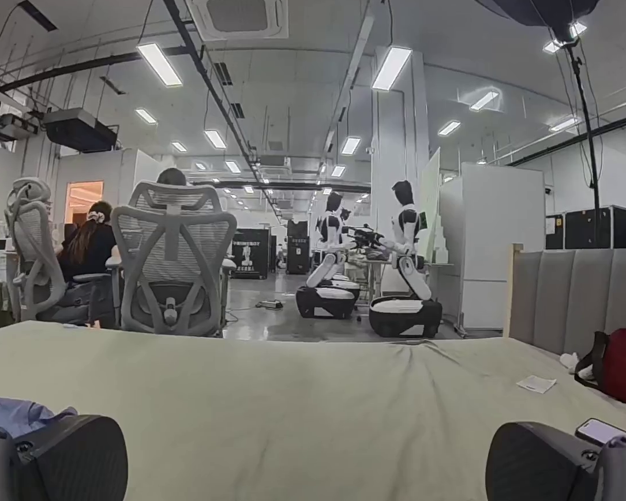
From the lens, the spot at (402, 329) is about 296.8 centimeters away.
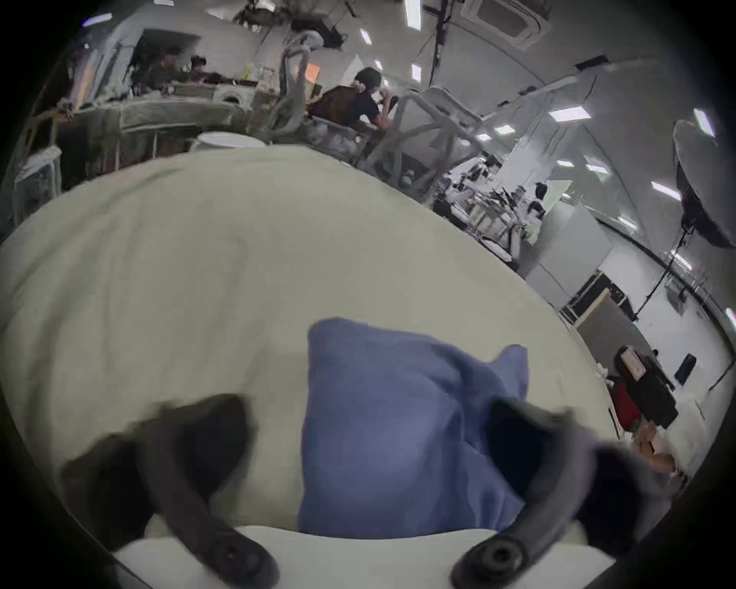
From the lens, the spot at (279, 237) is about 23.3 centimeters away.
